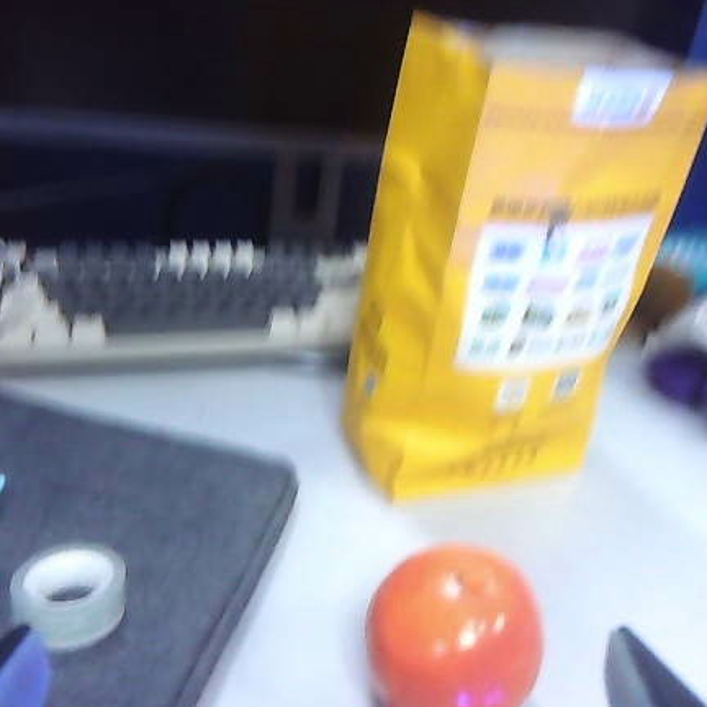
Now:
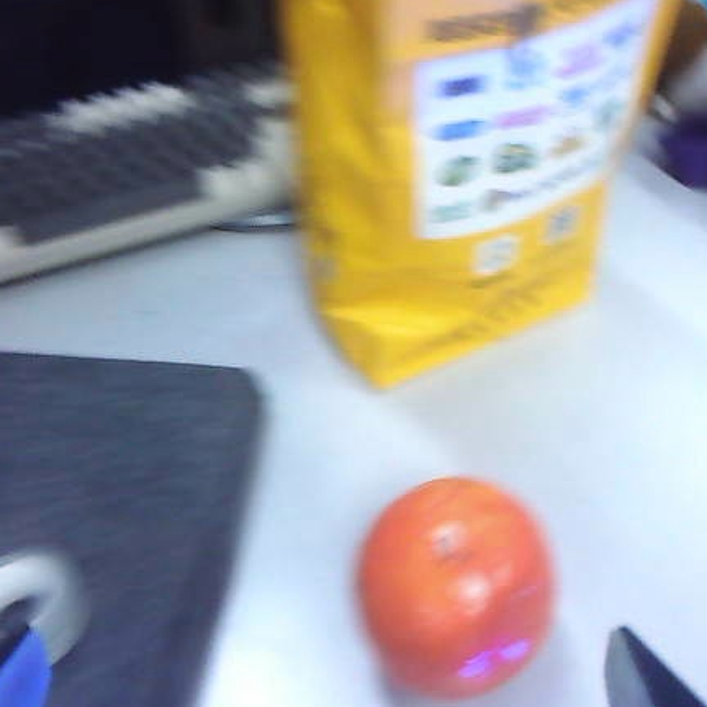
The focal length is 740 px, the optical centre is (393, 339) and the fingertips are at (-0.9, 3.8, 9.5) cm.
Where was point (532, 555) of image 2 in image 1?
[524, 611]
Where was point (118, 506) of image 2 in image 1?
[166, 535]
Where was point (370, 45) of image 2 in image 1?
[448, 209]
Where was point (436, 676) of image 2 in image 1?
[429, 704]
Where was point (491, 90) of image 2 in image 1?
[531, 258]
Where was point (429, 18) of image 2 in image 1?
[498, 195]
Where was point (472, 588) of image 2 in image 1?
[472, 625]
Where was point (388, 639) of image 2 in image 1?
[391, 665]
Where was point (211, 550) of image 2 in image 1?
[240, 583]
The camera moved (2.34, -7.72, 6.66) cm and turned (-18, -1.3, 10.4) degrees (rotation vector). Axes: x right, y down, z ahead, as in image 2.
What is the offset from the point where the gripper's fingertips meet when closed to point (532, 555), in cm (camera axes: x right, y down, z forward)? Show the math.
Same point in image 1: (524, 611)
Lens distortion: small
Corrected for the turn = (524, 611) rotated by (18, 1.3, -10.4) degrees = (558, 341)
Shift in y = 341 - 555 = -214 px
Pixels from centre = 341 - 339 = 2 px
Depth = (focal length · move down - pixels from centre · move ahead) / shift = (740 · (-7.72) - 2 · 6.66) / (-214) = (-5712.8 - 13.32) / (-214) = -5726.12 / (-214) = 26.8 cm
Right of the camera = (x - centre x) · depth / focal length = (532 - 393) · 26.8 / 740 = 5.0 cm
Down from the camera = (y - centre y) · depth / focal length = (555 - 339) · 26.8 / 740 = 7.8 cm
Offset = (right, down, depth) - fingertips = (5.0, 7.8, 26.8) - (-0.9, 3.8, 9.5) = (5.9, 4.0, 17.3) cm
Is that point where the fingertips would close? no
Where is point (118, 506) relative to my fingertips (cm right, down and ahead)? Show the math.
Same point in image 1: (166, 535)
Lens distortion: small
Corrected for the turn = (166, 535) rotated by (18, 1.3, -10.4) degrees = (209, 333)
Shift in y = 333 - 506 = -173 px
Pixels from centre = 333 - 339 = -6 px
Depth = (focal length · move down - pixels from centre · move ahead) / shift = (740 · (-7.72) - (-6) · 6.66) / (-173) = (-5712.8 - (-39.96)) / (-173) = -5672.84 / (-173) = 32.8 cm
Right of the camera = (x - centre x) · depth / focal length = (118 - 393) · 32.8 / 740 = -12.2 cm
Down from the camera = (y - centre y) · depth / focal length = (506 - 339) · 32.8 / 740 = 7.4 cm
Offset = (right, down, depth) - fingertips = (-12.2, 7.4, 32.8) - (-0.9, 3.8, 9.5) = (-11.3, 3.6, 23.3) cm
Is that point where the fingertips would close? no
